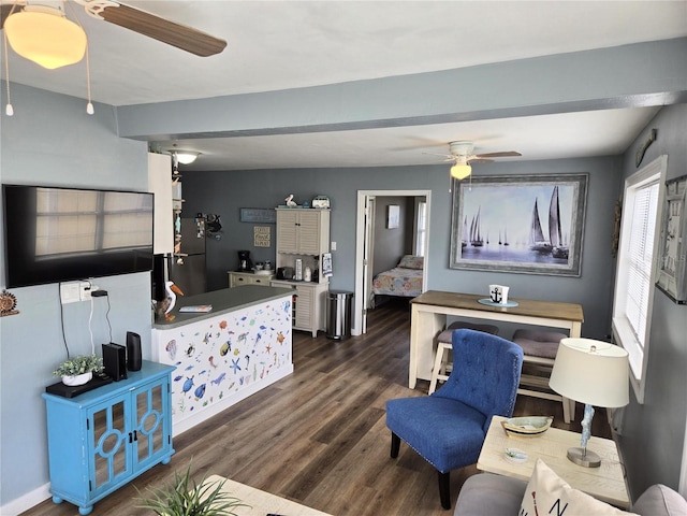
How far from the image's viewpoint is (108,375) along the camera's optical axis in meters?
2.63

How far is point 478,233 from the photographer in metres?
5.31

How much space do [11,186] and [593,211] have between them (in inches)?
197

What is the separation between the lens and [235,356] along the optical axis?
3.83 meters

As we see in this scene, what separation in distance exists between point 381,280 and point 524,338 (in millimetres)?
3647

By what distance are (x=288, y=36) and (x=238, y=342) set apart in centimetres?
278

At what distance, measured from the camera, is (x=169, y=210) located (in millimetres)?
3264

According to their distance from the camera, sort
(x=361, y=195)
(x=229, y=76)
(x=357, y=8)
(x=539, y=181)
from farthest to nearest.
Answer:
(x=361, y=195) > (x=539, y=181) > (x=229, y=76) > (x=357, y=8)

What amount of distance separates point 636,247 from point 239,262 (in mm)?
5035

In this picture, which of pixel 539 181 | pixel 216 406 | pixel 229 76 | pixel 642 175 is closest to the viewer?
pixel 229 76

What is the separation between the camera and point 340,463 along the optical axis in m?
3.03

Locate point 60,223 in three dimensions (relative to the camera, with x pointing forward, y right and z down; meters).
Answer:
(2.40, -1.52, -0.19)

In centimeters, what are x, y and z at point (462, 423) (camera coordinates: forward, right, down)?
(271, 72, 100)

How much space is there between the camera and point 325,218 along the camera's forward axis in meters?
6.09

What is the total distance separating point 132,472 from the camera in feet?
8.72

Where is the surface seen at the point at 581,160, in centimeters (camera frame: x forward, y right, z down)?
(475, 253, -103)

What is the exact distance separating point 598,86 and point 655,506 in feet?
4.75

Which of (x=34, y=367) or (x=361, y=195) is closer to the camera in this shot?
(x=34, y=367)

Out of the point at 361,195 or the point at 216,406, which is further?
the point at 361,195

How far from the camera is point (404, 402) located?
302 cm

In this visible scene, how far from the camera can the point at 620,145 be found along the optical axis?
13.0 ft

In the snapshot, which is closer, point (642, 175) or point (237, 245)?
point (642, 175)

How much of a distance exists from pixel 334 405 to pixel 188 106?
8.78ft
